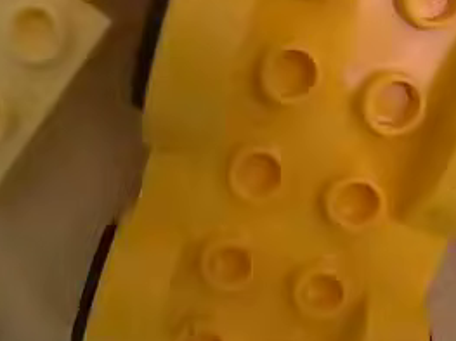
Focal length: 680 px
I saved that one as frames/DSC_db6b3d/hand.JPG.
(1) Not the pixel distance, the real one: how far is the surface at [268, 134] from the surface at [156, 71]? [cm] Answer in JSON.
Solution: {"value_cm": 2.1}
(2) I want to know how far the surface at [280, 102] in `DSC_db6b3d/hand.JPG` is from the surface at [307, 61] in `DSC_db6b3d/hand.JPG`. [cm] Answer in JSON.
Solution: {"value_cm": 0.7}
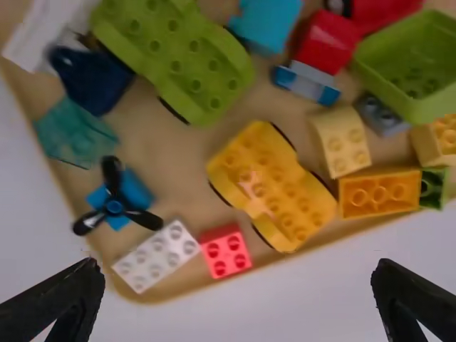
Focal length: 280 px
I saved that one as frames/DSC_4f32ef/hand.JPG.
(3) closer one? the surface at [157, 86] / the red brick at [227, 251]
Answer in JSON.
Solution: {"value": "surface at [157, 86]"}
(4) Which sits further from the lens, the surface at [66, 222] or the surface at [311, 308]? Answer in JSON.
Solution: {"value": "surface at [311, 308]"}
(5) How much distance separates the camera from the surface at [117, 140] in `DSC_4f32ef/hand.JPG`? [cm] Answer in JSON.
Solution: {"value_cm": 19.7}
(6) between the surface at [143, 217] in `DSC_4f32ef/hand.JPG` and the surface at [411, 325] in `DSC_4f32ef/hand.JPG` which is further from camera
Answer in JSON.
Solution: {"value": "surface at [143, 217] in `DSC_4f32ef/hand.JPG`"}
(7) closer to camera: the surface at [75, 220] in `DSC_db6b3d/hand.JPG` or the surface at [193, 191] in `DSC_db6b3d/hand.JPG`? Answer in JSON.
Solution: {"value": "surface at [193, 191] in `DSC_db6b3d/hand.JPG`"}
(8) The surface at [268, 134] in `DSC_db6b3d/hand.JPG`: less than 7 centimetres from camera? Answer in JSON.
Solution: {"value": false}
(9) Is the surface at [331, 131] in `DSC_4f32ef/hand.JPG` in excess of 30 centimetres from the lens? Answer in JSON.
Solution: {"value": false}
